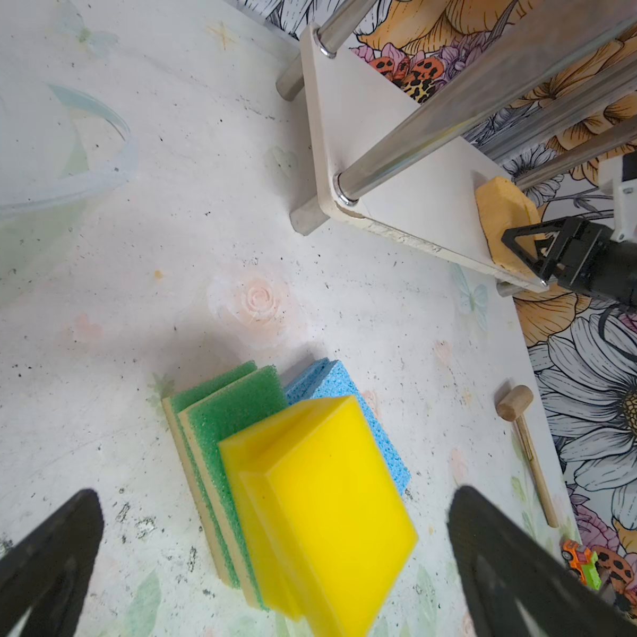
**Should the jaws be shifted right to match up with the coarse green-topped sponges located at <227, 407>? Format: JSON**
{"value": false}

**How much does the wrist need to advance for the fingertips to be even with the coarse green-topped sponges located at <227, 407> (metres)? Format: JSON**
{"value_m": 0.108}

